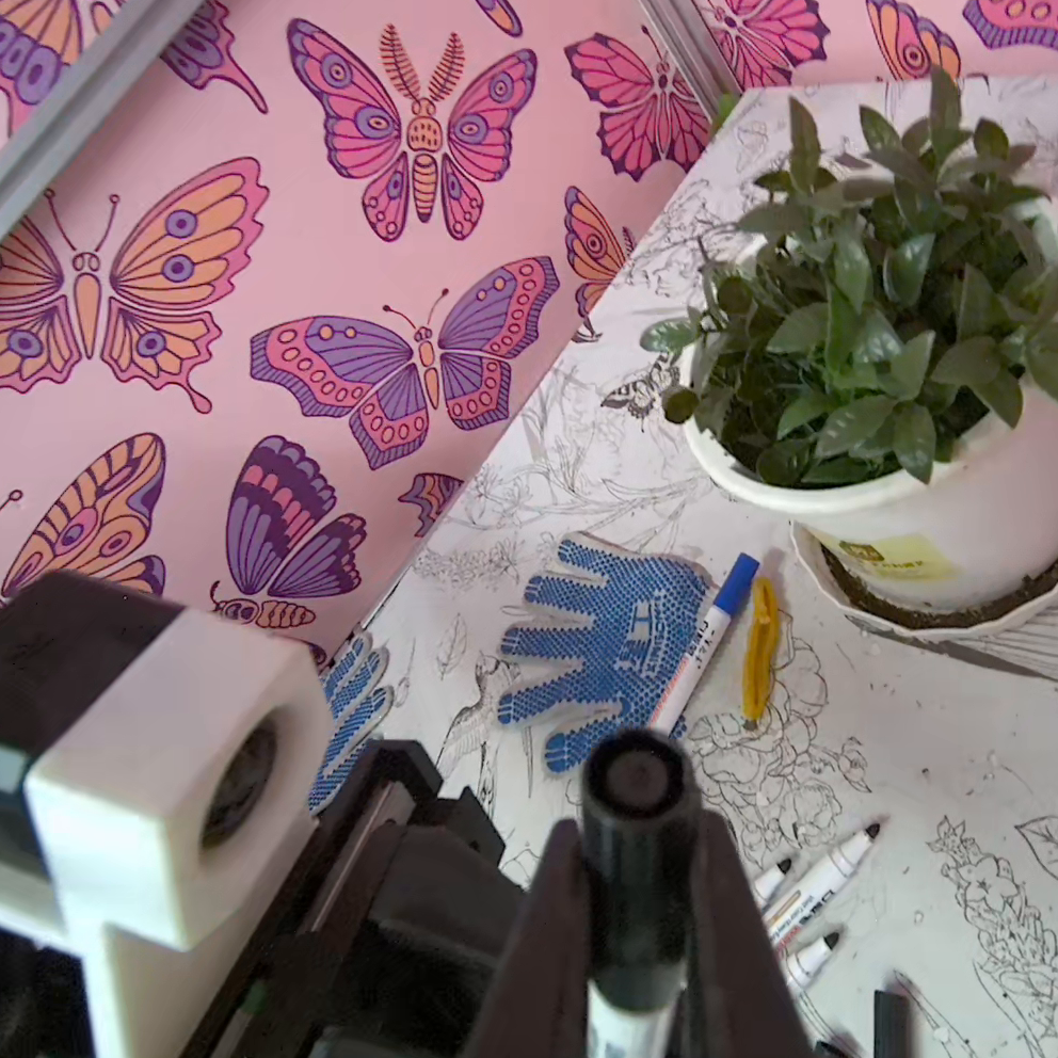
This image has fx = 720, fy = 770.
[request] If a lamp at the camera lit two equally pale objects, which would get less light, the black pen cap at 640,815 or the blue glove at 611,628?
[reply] the blue glove
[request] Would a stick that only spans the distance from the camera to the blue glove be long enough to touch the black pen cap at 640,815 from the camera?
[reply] yes
